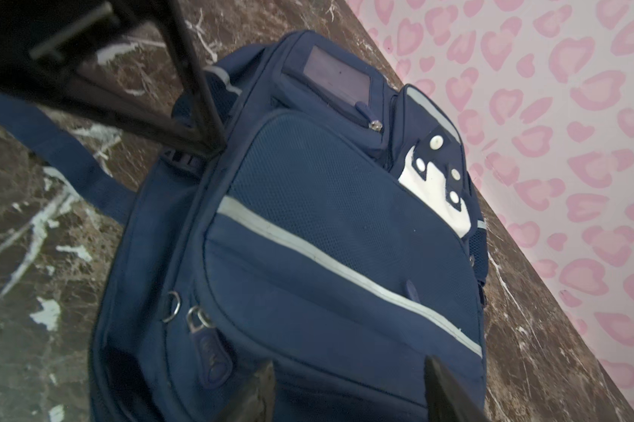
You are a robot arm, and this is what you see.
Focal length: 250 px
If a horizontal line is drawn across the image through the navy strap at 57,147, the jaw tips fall below it.
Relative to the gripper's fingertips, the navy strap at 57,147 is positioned 22.3 centimetres left, 3.8 centimetres up and 13.6 centimetres forward.
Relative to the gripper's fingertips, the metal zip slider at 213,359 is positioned 6.0 centimetres left, 2.3 centimetres down and 1.3 centimetres forward.
